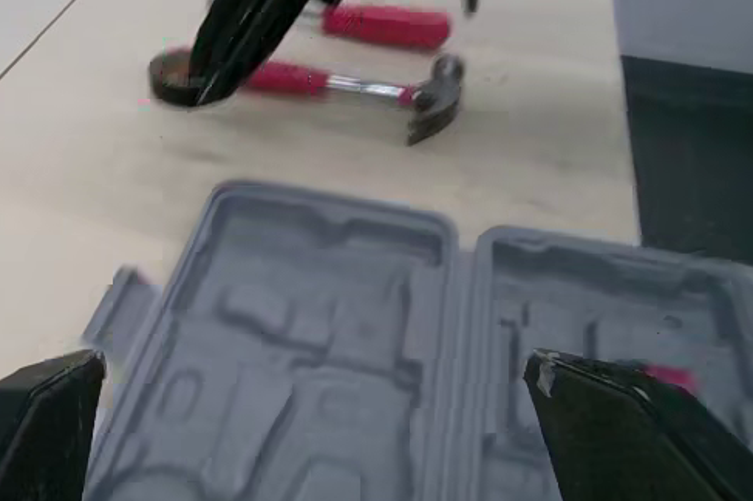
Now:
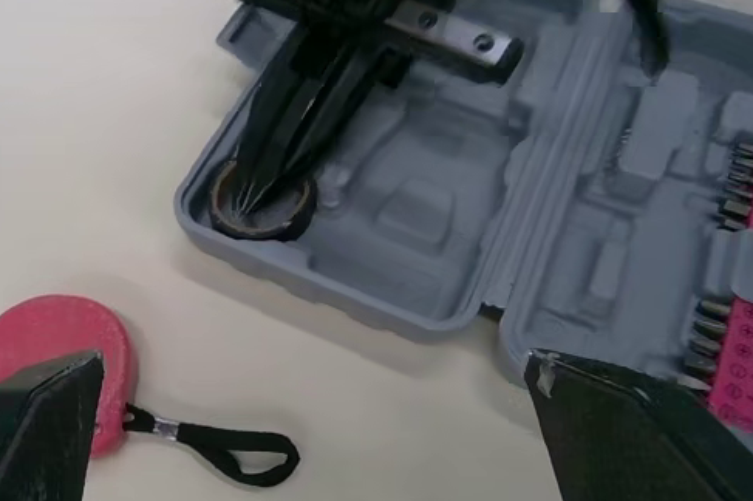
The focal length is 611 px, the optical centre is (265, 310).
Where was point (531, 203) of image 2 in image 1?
[443, 477]
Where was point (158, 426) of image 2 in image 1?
out of view
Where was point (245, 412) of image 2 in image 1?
out of view
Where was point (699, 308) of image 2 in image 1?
out of view
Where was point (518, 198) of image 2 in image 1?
[429, 473]
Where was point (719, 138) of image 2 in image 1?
hidden
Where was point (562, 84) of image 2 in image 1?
[443, 331]
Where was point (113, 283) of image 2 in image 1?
out of view
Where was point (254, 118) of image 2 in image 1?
moved
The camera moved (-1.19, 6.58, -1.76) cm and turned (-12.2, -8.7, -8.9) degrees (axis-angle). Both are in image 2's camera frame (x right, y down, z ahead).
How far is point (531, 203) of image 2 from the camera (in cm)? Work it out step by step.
Same point in image 1: (443, 477)
Lens distortion: small
Corrected for the turn = (443, 477) rotated by (12.2, 8.7, 8.9) degrees = (520, 381)
Shift in y = 381 - 203 = 178 px
Pixels from centre = 381 - 310 = 71 px
Depth = (focal length · move down - pixels from centre · move ahead) / shift = (611 · 6.58 - 71 · (-1.76)) / 178 = (4020.38 - (-124.96)) / 178 = 4145.34 / 178 = 23.3 cm
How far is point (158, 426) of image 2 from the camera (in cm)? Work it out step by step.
Same point in image 1: out of view, so can't triangulate
Depth by eye ≈ 21.1 cm
